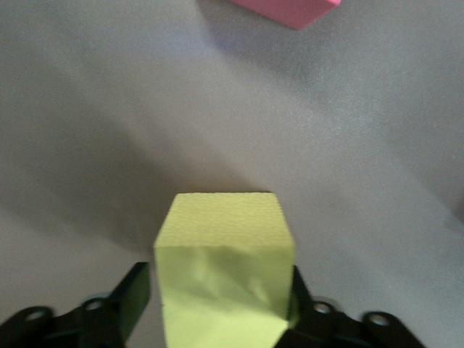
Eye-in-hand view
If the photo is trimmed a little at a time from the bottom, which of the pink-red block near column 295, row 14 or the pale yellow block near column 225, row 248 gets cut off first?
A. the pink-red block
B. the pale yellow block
B
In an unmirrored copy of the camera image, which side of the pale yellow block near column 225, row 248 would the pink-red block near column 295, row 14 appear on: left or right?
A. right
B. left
A
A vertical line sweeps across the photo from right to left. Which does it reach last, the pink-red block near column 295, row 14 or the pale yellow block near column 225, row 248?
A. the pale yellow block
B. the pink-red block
A
